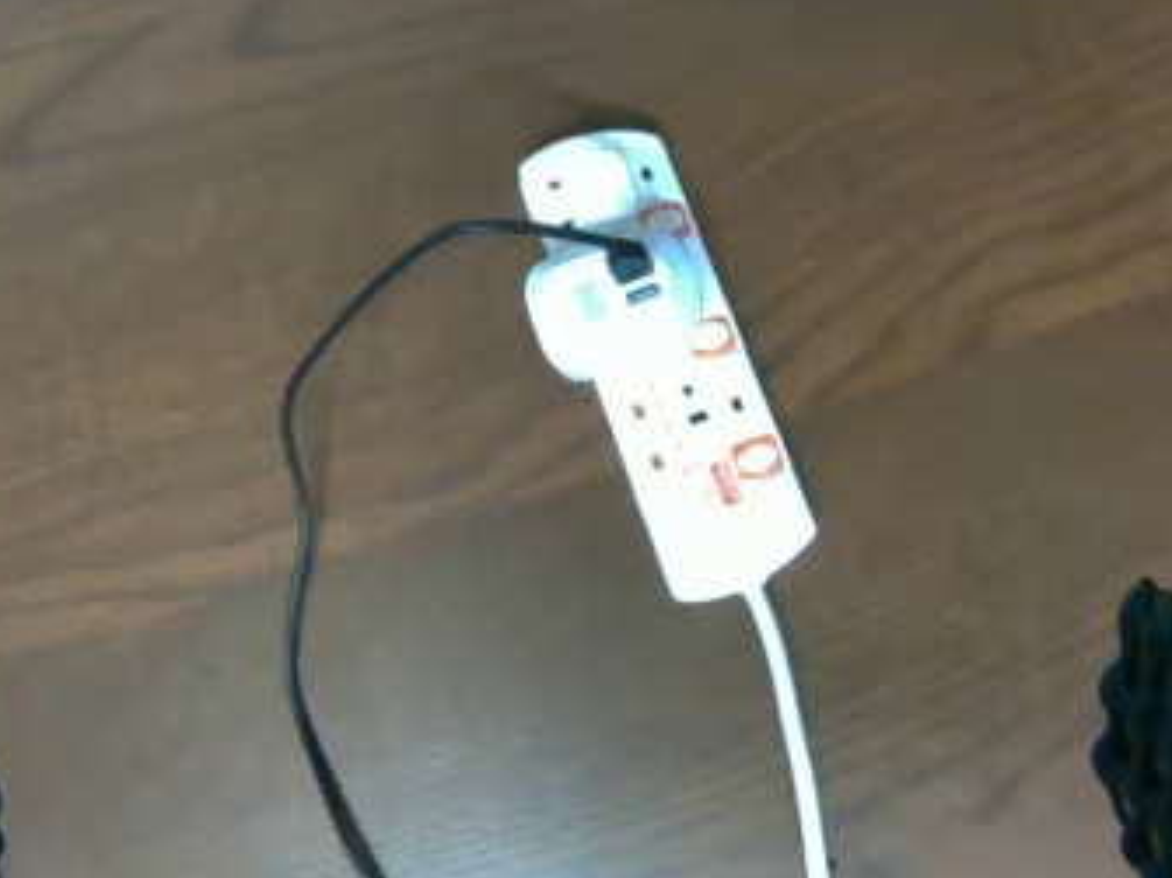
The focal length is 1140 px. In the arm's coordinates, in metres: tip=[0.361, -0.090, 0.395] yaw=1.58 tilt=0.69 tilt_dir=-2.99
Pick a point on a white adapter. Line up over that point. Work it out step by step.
White adapter: at (641, 337)
Spot straight below the gripper: (614, 654)
Error right in the picture ≈ 0.013 m
Error up in the picture ≈ 0.123 m
Picture right, in the arm's axes = (cos(yaw), sin(yaw)) = (cos(1.58), sin(1.58)) = (-0.009, 1.000)
Picture up, in the arm's axes = (-sin(yaw), cos(yaw)) = (-1.000, -0.009)
Move = error right · picture right + error up · picture up = 0.013 · (-0.009, 1.000) + 0.123 · (-1.000, -0.009) = (-0.123, 0.012) m
New position = tip + move = (0.361, -0.090) + (-0.123, 0.012) = (0.238, -0.078) m
Length of the move = √((-0.123)² + 0.012²) = 0.124 m
Lined up before the move (within 0.02 m)? 0.124 ≥ 0.02, so no
